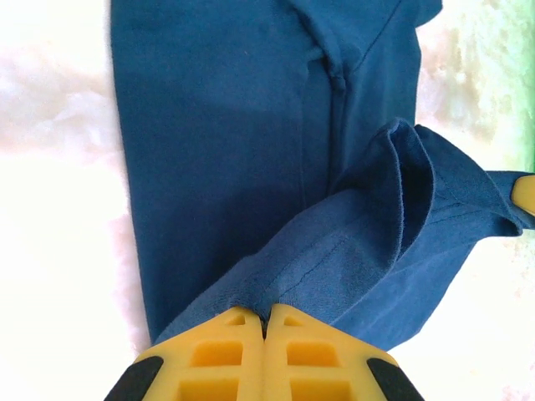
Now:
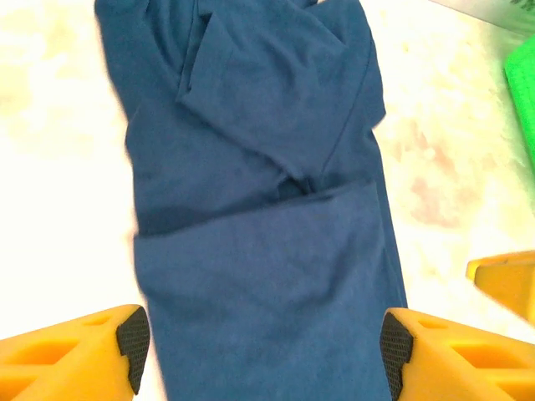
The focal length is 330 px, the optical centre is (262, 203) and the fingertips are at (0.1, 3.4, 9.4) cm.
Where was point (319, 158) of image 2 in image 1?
[362, 40]
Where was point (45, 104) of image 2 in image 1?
out of view
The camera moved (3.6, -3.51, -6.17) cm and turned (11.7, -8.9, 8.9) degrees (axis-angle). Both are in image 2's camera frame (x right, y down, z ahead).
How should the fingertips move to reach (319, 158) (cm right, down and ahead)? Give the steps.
Same point in image 1: (362, 40)
Lens distortion: small
Corrected for the turn = (362, 40) rotated by (-11.7, 8.9, -8.9) degrees = (389, 94)
Disparity in x = 389 − 319 = 70 px
Pixels from centre = 389 − 262 = 127 px
Depth = (focal length × move right − pixels from centre × move ahead) / disparity = (330 × 3.6 − 127 × (-6.17)) / 70 = (1188 − (-783.59)) / 70 = 1971.59 / 70 = 28.2 cm
Right of the camera = (x − centre x) × depth / focal length = (319 − 262) × 28.2 / 330 = 4.9 cm
Down from the camera = (y − centre y) × depth / focal length = (158 − 203) × 28.2 / 330 = -3.8 cm
From the fingertips = (right, down, depth) − fingertips = (4.9, -3.8, 28.2) − (0.1, 3.4, 9.4) = (4.8, -7.2, 18.8) cm
Between the fingers? no
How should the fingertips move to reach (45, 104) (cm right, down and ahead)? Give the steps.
Same point in image 1: out of view, so can't triangulate
Depth ≈ 22.0 cm
Right of the camera ≈ -14.6 cm
Down from the camera ≈ -6.7 cm
From the fingertips = (right, down, depth) − fingertips = (-14.6, -6.7, 22.0) − (0.1, 3.4, 9.4) = (-14.7, -10.1, 12.6) cm
Between the fingers? no
